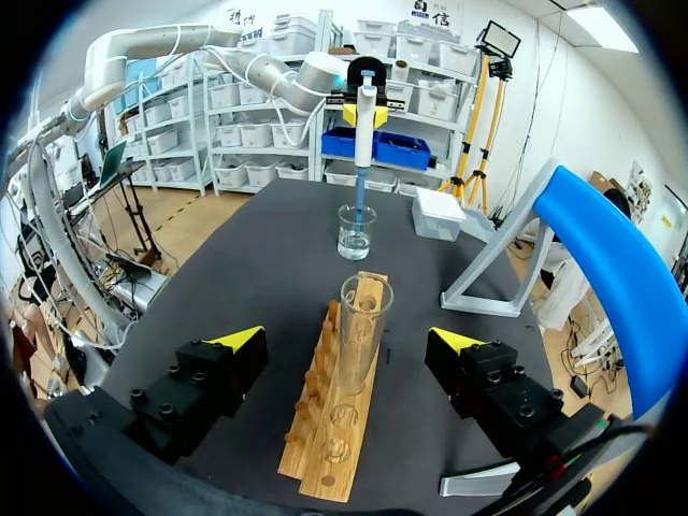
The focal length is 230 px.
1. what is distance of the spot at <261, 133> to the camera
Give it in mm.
Roughly 1685mm.
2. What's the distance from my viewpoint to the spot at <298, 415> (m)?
Approximately 0.188m.
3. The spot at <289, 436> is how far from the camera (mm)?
158mm.
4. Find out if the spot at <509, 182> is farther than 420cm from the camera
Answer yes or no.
No.
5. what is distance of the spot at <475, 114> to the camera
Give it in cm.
It's 117.9cm away.
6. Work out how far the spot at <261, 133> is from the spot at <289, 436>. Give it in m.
About 2.064m apart.
